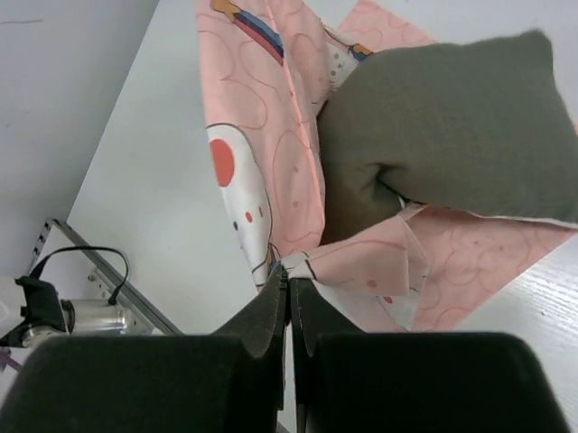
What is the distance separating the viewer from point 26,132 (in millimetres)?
658

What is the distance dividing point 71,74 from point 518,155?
29.41 inches

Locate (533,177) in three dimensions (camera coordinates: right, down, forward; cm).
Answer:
(18.8, -3.3, 27.5)

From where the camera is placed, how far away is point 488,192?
0.273 metres

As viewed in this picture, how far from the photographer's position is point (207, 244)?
0.507 metres

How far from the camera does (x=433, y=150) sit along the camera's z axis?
0.261 metres

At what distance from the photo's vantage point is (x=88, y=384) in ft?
0.102

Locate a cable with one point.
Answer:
(115, 296)

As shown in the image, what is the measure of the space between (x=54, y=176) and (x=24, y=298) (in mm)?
372

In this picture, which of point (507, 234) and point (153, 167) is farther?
point (153, 167)

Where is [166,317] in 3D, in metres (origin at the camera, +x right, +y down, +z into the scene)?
(-0.187, 0.146, 0.521)

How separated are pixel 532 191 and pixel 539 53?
0.145 meters

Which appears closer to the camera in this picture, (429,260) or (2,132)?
(429,260)

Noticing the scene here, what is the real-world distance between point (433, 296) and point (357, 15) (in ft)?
1.152

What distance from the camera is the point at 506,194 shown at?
0.275 m

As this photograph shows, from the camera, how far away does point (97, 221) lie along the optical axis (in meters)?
0.664

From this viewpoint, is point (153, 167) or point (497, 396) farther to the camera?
point (153, 167)

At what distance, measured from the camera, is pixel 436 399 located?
30mm
